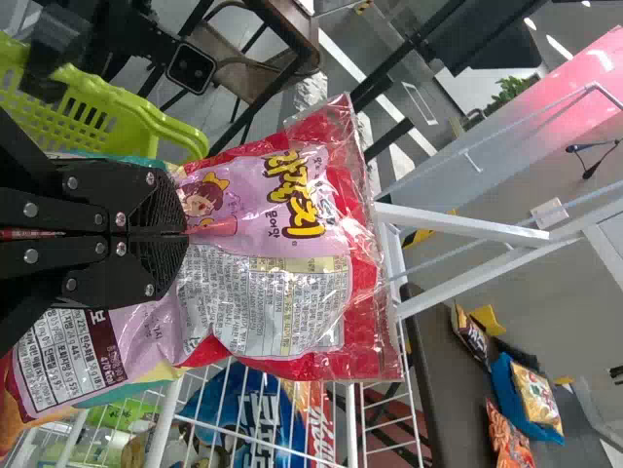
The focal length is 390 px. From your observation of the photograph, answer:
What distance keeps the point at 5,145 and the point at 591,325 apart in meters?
1.883

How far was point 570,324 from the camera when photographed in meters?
1.525

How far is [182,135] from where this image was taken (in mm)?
320

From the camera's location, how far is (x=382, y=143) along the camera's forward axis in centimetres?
201.6

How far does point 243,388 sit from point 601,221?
446mm

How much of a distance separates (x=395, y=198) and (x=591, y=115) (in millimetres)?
1026

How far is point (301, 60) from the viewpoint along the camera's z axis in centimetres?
120.6

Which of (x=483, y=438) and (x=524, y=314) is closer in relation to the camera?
(x=483, y=438)

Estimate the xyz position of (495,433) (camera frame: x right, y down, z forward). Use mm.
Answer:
(511, 574, 1079)

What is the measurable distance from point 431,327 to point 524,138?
1.090 m

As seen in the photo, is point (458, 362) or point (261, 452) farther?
point (458, 362)

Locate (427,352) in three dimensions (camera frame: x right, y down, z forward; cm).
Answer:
(33.1, 35.8, 113.2)

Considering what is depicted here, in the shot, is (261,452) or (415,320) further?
(415,320)

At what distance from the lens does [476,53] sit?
5.246 feet

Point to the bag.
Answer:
[283,274]

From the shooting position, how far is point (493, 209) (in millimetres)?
1840

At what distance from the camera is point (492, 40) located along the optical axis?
5.103 feet

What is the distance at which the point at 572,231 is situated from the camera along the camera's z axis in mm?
414
